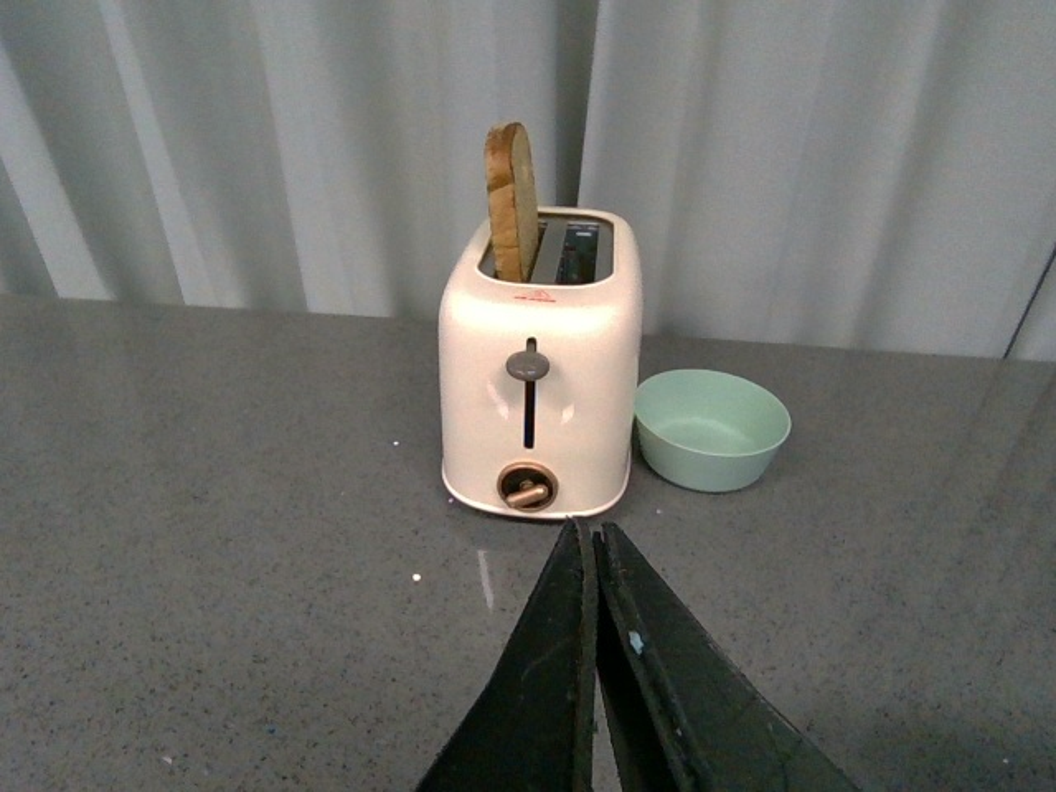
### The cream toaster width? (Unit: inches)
4.8 in

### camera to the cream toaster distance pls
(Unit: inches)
14.3 in

